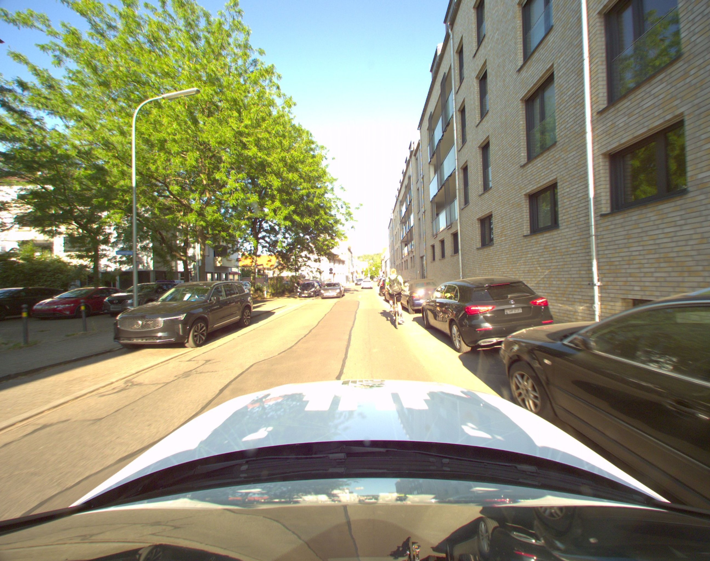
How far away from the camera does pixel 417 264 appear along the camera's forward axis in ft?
87.4

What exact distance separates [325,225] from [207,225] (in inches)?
313

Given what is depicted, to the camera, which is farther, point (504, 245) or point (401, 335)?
point (504, 245)

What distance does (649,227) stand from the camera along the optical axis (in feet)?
15.4

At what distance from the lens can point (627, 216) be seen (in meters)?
5.06

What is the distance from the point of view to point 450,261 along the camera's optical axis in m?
15.5

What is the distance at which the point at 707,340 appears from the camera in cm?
144

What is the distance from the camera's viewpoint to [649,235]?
15.3 ft

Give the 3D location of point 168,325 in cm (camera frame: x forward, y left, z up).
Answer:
(650, 468, -111)

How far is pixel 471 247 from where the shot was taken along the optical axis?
12173 mm

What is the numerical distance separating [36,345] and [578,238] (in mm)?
13949

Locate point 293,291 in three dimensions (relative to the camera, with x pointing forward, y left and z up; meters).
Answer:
(33.12, 8.27, -1.52)

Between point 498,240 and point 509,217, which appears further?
point 498,240

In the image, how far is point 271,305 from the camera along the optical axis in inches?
702

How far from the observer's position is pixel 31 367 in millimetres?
5489

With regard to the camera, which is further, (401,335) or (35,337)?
(35,337)

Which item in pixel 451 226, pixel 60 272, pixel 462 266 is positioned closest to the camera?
pixel 462 266

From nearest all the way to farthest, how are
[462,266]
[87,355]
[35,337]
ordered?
[87,355] < [35,337] < [462,266]

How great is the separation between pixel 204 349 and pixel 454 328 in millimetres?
6409

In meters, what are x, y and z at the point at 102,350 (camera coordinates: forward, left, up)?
(6.98, 6.77, -1.85)

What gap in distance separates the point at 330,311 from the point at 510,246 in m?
8.31

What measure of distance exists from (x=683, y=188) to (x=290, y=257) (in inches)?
1167

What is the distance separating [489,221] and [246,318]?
10428 millimetres
